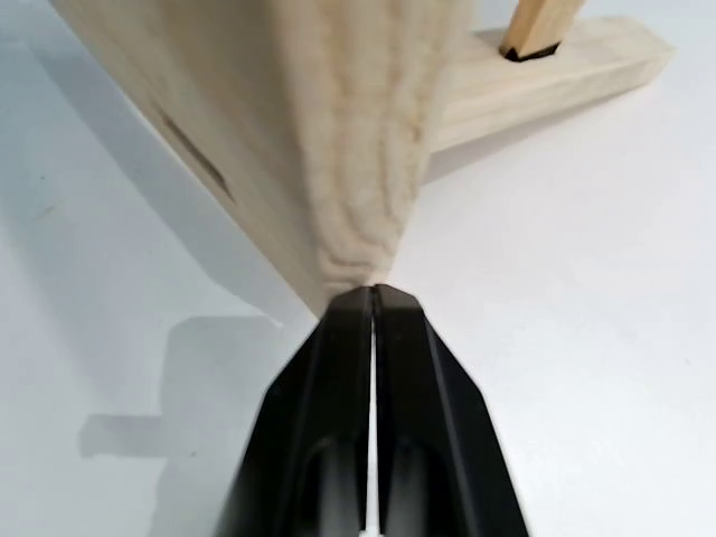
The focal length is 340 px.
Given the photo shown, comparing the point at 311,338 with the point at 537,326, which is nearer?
the point at 311,338

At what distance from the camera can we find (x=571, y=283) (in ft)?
0.52

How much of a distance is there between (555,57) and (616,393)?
0.552 ft

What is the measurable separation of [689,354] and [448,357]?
14.9cm

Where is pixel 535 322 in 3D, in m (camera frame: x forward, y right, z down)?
(0.153, 0.077, 0.017)

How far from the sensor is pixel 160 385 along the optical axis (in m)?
0.14

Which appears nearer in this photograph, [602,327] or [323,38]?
[323,38]

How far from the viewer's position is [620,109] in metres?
0.20

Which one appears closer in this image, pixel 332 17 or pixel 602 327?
pixel 332 17

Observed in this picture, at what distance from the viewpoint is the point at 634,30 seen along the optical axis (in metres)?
0.21

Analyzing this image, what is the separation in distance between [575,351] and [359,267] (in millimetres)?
113

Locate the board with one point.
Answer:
[326,124]

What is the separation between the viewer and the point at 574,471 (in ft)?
0.43

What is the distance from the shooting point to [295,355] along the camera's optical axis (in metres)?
0.07

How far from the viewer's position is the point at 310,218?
0.241ft

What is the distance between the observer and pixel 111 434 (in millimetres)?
136

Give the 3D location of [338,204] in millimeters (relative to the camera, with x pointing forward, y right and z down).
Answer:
(72, -5, -17)
